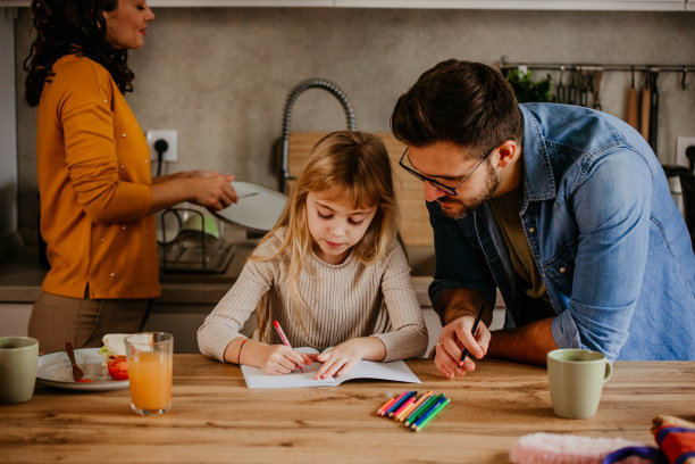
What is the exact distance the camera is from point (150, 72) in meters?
2.59

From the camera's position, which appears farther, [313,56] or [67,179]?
[313,56]

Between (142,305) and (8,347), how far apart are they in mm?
763

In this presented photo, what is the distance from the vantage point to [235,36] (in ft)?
8.46

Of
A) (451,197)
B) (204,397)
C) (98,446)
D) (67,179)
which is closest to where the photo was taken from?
(98,446)

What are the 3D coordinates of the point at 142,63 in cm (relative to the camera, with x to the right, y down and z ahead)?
(-73, -60, 257)

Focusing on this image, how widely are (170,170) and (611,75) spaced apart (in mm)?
1638

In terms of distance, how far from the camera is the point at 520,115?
1321 millimetres

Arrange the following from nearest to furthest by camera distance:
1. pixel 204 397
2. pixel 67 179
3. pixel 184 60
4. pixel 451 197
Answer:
pixel 204 397
pixel 451 197
pixel 67 179
pixel 184 60

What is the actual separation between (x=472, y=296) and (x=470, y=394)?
0.42 m

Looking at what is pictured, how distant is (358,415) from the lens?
101cm

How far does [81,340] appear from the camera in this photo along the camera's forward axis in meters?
1.75

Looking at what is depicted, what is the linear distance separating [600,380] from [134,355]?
0.66m

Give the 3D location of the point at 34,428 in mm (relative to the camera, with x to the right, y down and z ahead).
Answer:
(-413, 259, 952)

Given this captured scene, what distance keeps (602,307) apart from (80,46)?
4.16 feet

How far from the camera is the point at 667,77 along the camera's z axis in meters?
2.61

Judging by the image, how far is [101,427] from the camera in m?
0.96

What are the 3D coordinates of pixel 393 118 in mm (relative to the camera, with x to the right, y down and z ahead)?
(84, -207, 1320)

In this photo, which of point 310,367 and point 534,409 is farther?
point 310,367

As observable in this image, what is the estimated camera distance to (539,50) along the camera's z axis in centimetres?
259

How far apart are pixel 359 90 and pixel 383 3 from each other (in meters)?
0.41

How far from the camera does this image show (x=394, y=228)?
155 cm

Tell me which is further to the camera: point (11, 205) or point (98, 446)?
point (11, 205)
